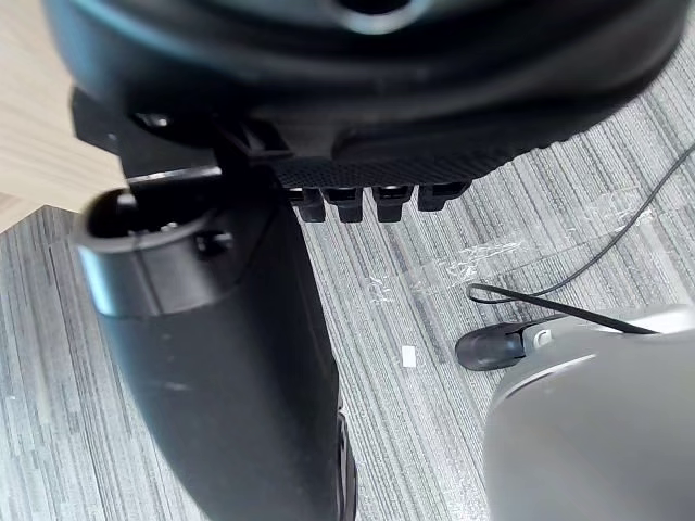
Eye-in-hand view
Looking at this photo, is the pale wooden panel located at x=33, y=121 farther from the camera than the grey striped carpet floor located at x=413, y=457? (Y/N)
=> N
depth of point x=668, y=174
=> 52.2 cm
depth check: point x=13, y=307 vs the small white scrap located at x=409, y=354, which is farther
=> point x=13, y=307
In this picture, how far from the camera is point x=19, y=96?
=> 29.0 cm
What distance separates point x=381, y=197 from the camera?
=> 11.8 cm
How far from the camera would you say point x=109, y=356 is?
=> 79.6 cm
